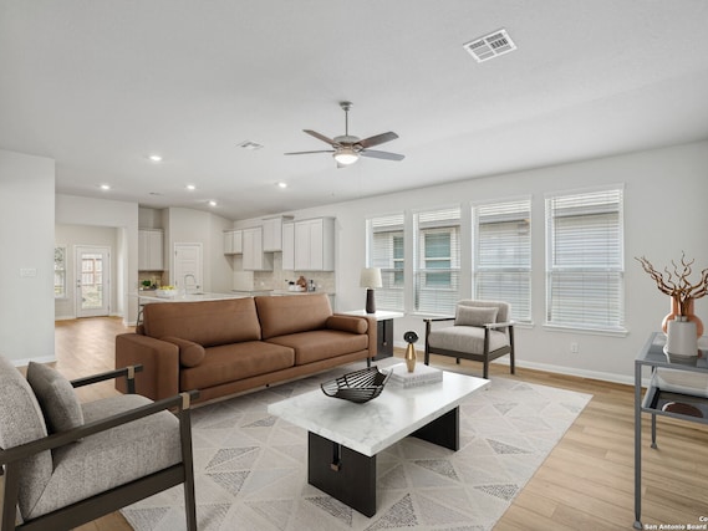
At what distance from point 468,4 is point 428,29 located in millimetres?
284

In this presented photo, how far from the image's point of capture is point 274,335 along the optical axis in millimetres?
4350

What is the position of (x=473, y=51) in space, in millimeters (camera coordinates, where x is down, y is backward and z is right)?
(-1392, -2597, 778)

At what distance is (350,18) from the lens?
90.0 inches

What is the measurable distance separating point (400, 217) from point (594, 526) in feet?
16.6

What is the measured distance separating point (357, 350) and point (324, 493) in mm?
2344

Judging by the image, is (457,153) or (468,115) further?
(457,153)

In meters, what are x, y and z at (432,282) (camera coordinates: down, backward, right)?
(0.27, -6.20, 1.22)

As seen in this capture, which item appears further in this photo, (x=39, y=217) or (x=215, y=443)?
(x=39, y=217)

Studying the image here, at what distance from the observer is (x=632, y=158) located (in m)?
4.34

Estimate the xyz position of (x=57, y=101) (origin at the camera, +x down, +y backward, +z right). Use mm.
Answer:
(-1419, -3444, -2557)

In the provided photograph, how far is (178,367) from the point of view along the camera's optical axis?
3053 millimetres

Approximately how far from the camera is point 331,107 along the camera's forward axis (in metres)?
3.48

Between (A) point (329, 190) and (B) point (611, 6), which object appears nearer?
(B) point (611, 6)

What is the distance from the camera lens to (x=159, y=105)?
3502 mm

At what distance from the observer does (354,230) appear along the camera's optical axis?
723 centimetres

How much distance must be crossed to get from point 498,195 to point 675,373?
2.80 metres

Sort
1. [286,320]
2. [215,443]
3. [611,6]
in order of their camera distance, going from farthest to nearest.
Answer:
[286,320], [215,443], [611,6]

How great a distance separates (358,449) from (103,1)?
8.92 ft

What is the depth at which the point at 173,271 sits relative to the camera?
915cm

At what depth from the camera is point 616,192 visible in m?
4.48

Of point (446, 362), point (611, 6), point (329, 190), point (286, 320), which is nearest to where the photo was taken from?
point (611, 6)

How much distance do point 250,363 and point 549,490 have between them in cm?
236
